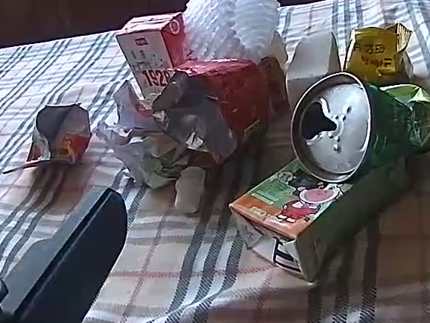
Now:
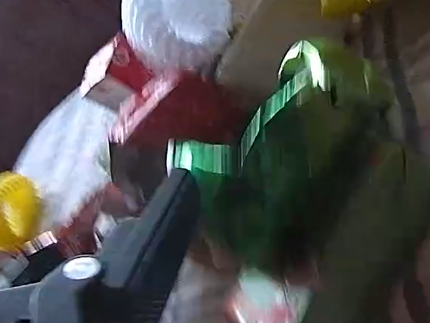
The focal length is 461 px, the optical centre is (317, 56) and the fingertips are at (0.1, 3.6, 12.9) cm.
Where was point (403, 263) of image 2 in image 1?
[367, 221]
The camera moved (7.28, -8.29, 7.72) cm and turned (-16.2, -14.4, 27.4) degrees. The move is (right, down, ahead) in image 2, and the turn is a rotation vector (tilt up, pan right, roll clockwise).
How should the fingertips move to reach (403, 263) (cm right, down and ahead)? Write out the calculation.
Same point in image 1: (367, 221)
Lens distortion: significant, but it mostly cancels in the depth
Corrected for the turn = (367, 221) rotated by (16.2, 14.4, -27.4) degrees = (524, 25)
Disparity in y = 25 - 263 = -238 px
Pixels from centre = 25 - 56 = -31 px
Depth = (focal length * move down - pixels from centre * move ahead) / disparity = (461 * (-8.29) - (-31) * 7.72) / (-238) = (-3821.69 - (-239.32)) / (-238) = -3582.37 / (-238) = 15.1 cm
Right of the camera: about 3.0 cm
Down from the camera: about 7.3 cm
Offset = (right, down, depth) - fingertips = (3.0, 7.3, 15.1) - (0.1, 3.6, 12.9) = (2.9, 3.7, 2.2) cm
Would the fingertips close on that exact spot? no
